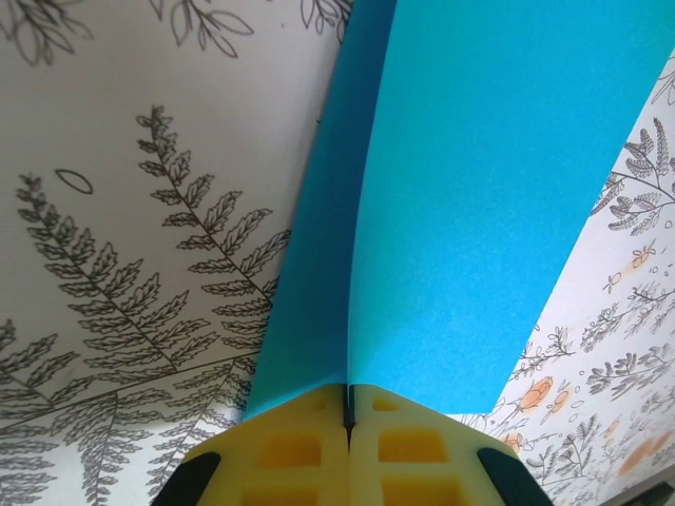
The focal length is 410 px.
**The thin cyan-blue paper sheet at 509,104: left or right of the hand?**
The answer is right.

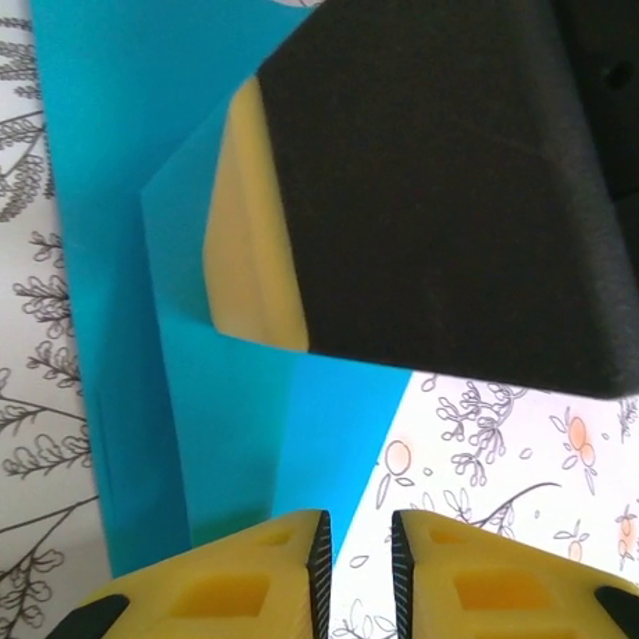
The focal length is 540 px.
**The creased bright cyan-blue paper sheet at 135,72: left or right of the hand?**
The answer is left.

